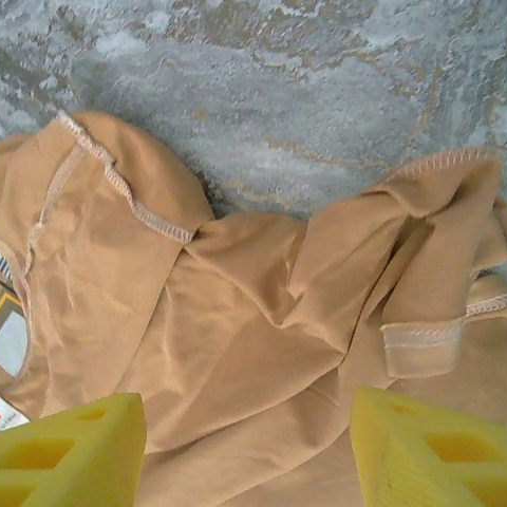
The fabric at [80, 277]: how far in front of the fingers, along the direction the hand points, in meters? 0.157 meters
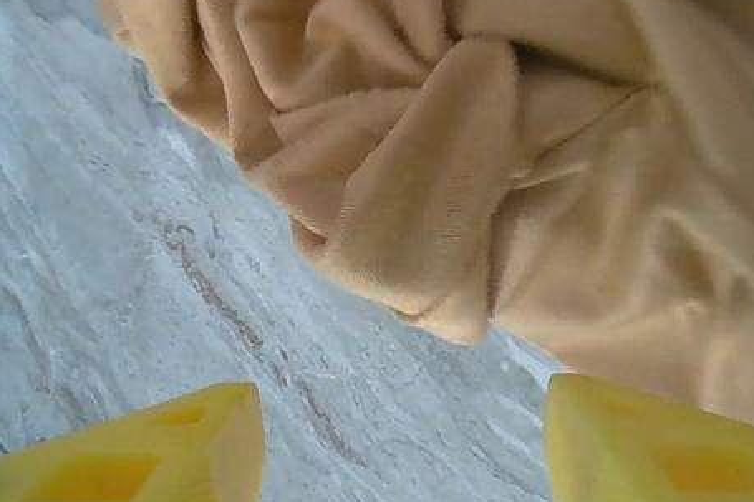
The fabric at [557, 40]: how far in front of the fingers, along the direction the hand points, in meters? 0.033 meters
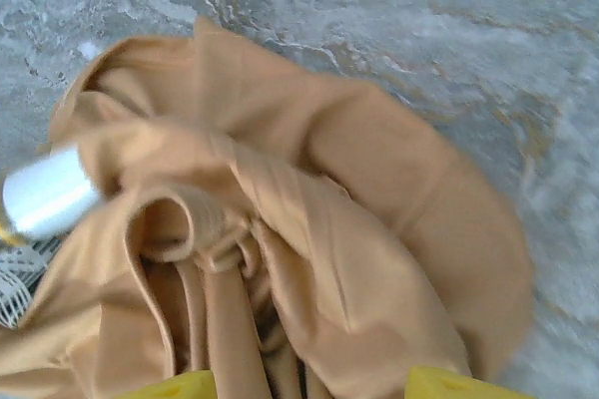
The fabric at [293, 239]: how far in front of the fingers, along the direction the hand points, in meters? 0.063 meters
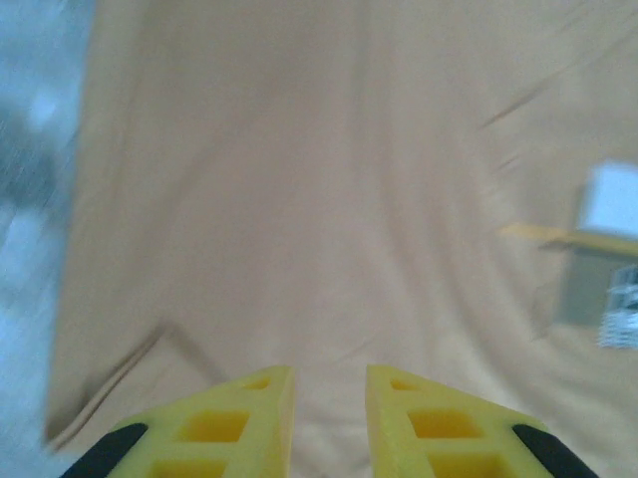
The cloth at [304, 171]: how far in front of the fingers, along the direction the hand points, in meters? 0.134 meters
